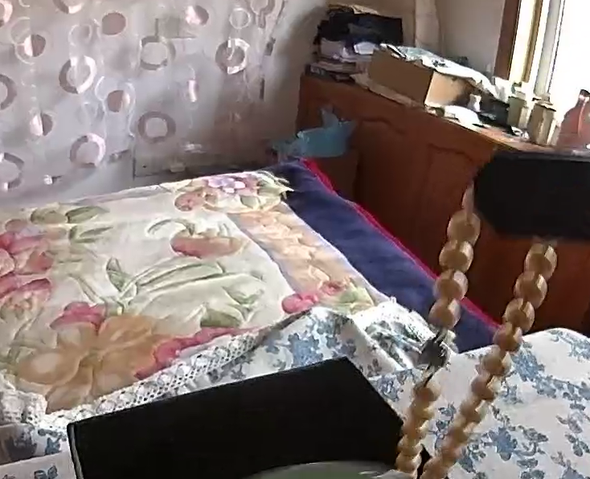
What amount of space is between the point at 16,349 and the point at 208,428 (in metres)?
0.620

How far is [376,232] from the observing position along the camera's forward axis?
1195 millimetres

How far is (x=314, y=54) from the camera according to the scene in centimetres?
218.2

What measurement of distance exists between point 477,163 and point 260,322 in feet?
3.277

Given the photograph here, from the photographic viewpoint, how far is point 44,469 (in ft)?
0.650

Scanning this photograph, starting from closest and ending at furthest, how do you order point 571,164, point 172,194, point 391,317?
point 571,164, point 391,317, point 172,194

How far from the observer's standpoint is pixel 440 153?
1.605 m

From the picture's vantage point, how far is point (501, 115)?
5.570 ft

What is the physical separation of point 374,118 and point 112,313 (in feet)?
4.471

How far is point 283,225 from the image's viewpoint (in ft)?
3.889

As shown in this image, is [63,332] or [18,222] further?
[18,222]

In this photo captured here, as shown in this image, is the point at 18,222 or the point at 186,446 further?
the point at 18,222

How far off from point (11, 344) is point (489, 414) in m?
0.698

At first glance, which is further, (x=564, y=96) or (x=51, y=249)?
(x=564, y=96)

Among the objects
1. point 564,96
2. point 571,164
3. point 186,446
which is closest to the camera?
point 571,164

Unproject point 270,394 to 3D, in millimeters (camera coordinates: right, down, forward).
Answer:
(-10, 65, 200)

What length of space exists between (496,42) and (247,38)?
39.31 inches

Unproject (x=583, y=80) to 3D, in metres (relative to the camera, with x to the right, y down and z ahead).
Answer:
(1.087, -0.681, 1.606)

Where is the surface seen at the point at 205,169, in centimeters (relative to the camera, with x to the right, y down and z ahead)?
(-37.4, -30.7, 209.7)

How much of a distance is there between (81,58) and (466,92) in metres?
1.401

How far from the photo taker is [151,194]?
4.127 ft

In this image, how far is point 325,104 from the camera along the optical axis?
2.090 m

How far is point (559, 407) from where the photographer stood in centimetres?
29.4
